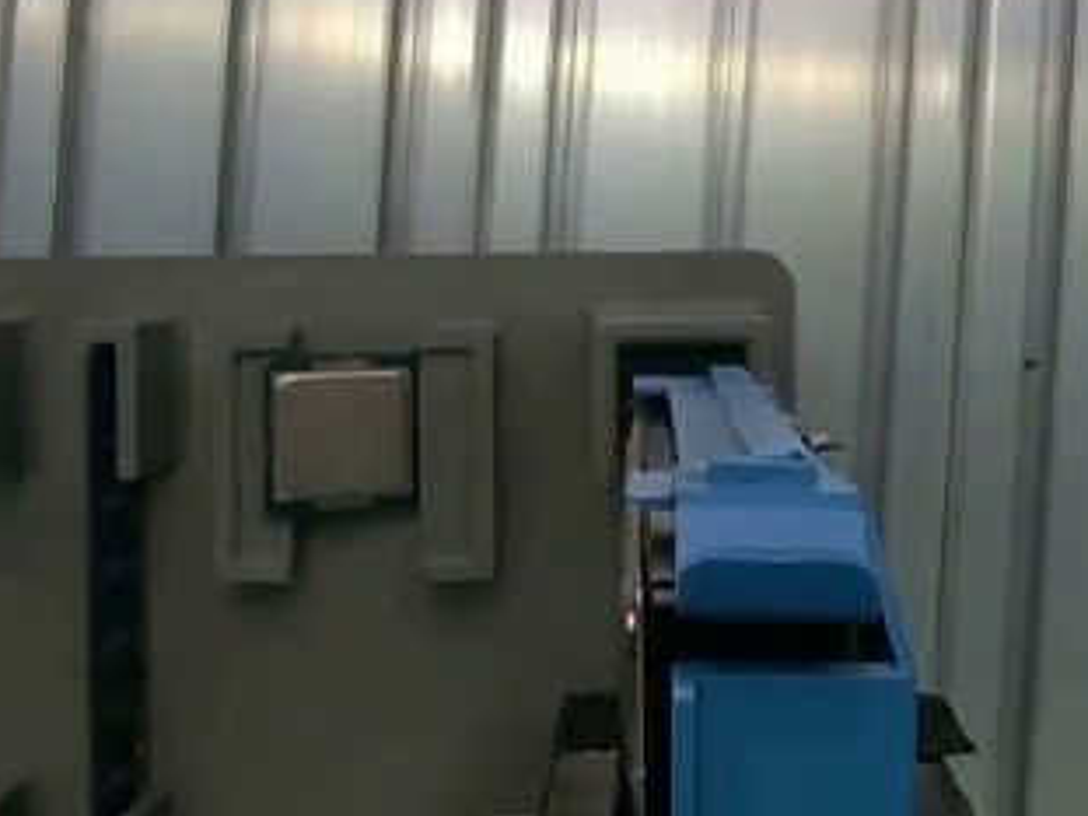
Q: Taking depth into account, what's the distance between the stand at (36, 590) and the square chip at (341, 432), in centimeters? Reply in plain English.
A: The 3D distance between the stand at (36, 590) and the square chip at (341, 432) comes to 8.4 cm.
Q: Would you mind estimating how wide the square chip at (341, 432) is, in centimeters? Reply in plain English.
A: A grasp on the square chip at (341, 432) requires a jaw opening of about 3.3 cm.
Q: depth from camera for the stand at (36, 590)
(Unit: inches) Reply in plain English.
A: The stand at (36, 590) appears at a camera distance of 12.9 in.
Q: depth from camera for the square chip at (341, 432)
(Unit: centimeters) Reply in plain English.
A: The square chip at (341, 432) appears at a camera distance of 32.1 cm.
